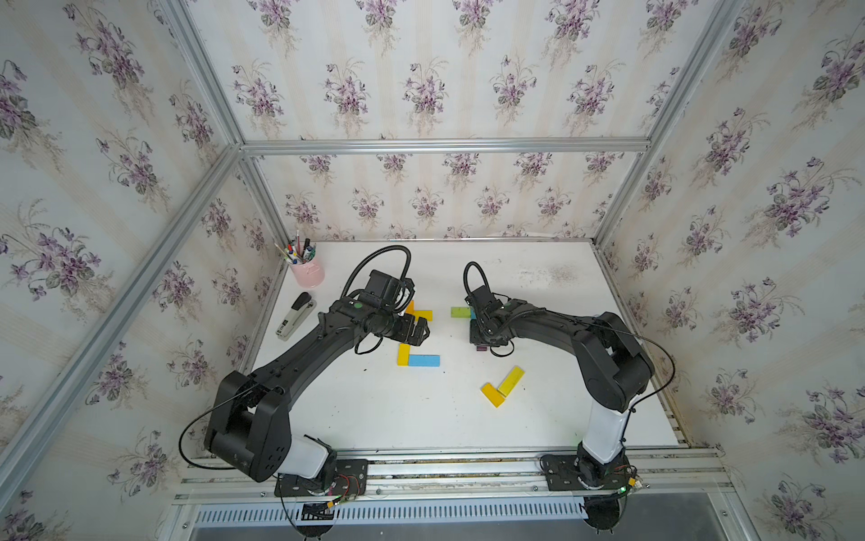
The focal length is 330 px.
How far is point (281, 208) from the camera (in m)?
1.159
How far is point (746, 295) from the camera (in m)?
0.718
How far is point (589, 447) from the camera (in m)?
0.647
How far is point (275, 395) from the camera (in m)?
0.427
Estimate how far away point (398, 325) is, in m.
0.740
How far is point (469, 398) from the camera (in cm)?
86.3
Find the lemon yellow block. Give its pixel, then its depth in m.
(510, 384), 0.883 m
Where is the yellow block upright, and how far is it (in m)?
(428, 314), 1.039 m
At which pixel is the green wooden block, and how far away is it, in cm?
(456, 312), 102.2 cm
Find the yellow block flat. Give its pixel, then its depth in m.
(403, 350), 0.958 m
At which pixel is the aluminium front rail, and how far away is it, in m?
(675, 476), 0.758 m
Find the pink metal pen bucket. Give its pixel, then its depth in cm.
(311, 274), 104.8 cm
